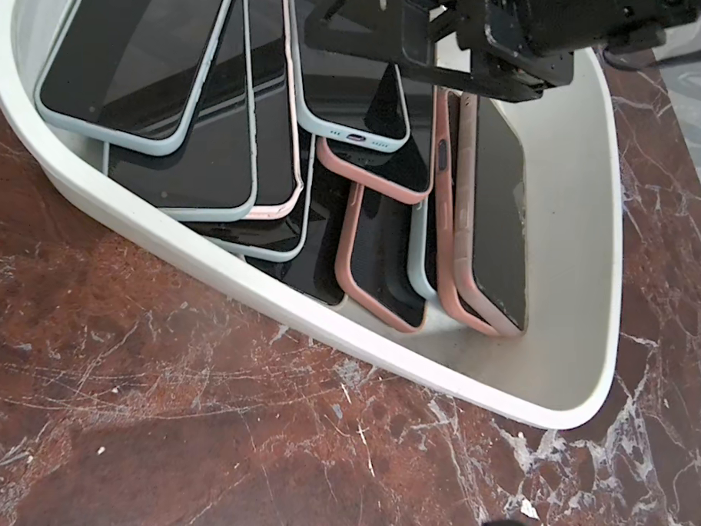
the camera and point (370, 89) less than 600 mm apart?
yes

Estimate the camera's range to point (348, 213).
Approximately 312 mm.

Can you tell how far point (426, 48) is from the camera?
It's about 235 mm away.

For my depth test, please say which of point (257, 208) and point (322, 58) is the farther object.
That's point (322, 58).

Point (217, 157) or point (425, 506): which one is farther away from the camera?
It would be point (425, 506).

How far is point (322, 58) located from point (348, 213)?
About 85 mm, straight-line.

